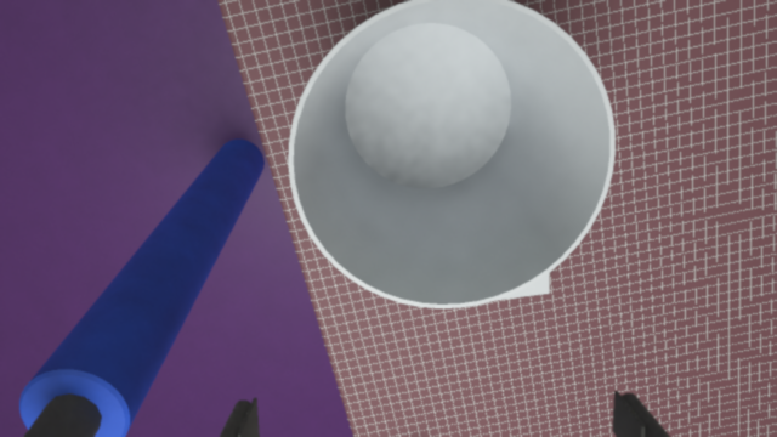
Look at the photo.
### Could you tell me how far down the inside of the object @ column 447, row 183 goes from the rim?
5.2 inches.

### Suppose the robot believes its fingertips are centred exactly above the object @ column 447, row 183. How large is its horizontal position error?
1.1 inches.

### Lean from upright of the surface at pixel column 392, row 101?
90 degrees.

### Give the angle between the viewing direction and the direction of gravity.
23 degrees.

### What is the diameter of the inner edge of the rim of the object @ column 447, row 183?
6.3 inches.

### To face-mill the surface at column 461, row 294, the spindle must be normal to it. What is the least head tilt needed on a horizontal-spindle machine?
9 degrees.

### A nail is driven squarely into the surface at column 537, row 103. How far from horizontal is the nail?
9 degrees.

